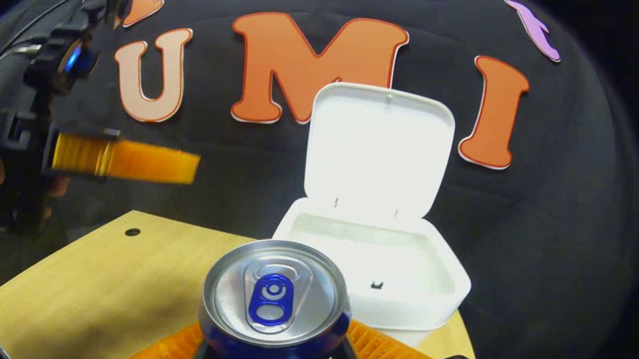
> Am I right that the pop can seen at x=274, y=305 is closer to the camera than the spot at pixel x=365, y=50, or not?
Yes
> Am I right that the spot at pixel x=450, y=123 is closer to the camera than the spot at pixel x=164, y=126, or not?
Yes
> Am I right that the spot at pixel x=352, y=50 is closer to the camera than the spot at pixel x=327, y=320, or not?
No
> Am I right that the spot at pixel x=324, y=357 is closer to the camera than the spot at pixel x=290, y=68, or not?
Yes
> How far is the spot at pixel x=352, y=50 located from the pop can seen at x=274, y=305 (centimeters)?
48.9 cm
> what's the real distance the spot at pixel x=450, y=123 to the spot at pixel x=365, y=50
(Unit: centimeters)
24.6 cm
